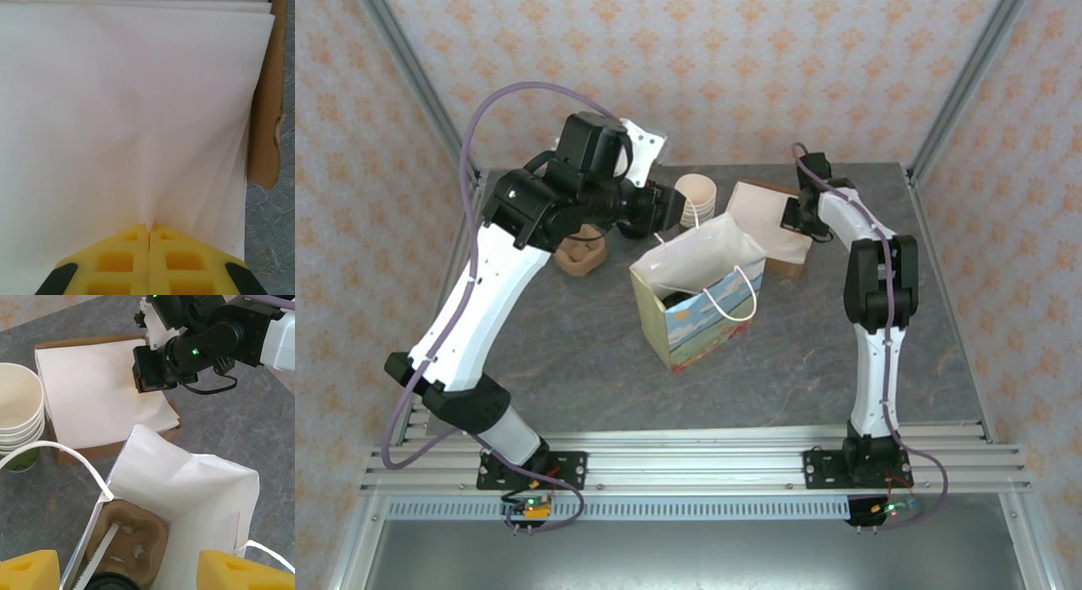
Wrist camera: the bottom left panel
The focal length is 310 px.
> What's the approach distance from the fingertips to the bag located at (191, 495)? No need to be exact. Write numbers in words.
twenty-two centimetres
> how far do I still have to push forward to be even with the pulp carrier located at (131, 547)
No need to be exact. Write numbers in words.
twenty-nine centimetres
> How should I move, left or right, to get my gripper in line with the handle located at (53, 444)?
left
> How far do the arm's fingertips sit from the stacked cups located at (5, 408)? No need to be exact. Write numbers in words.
thirty-seven centimetres
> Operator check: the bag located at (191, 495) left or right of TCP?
right
